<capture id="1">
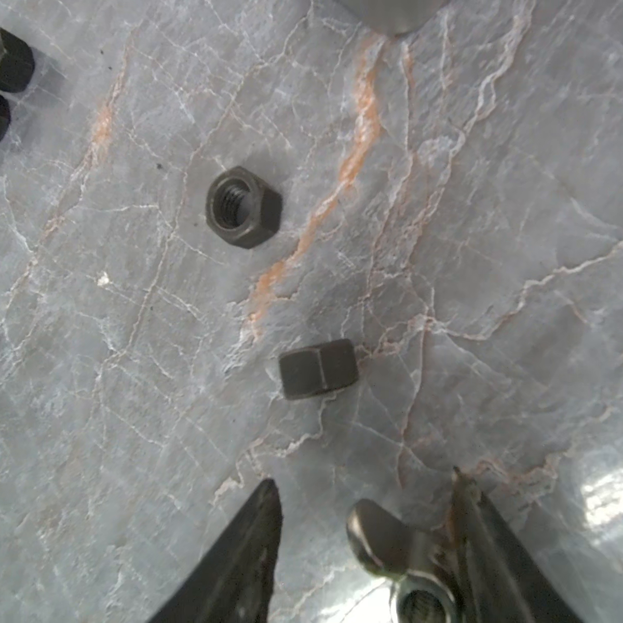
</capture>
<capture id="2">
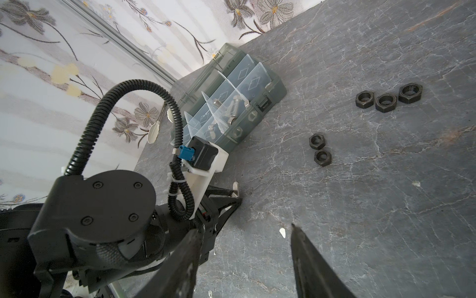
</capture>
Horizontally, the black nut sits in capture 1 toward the left.
